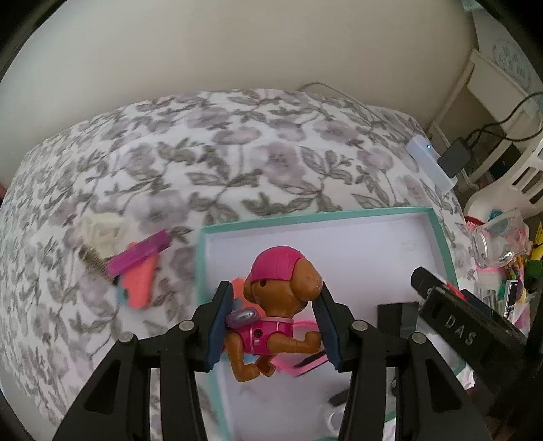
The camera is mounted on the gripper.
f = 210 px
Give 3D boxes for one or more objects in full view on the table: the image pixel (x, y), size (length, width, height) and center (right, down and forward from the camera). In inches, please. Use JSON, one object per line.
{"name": "coral plastic object", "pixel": [137, 280], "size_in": [2.4, 1.4, 0.8], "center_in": [-5.5, 2.4, 7.2]}

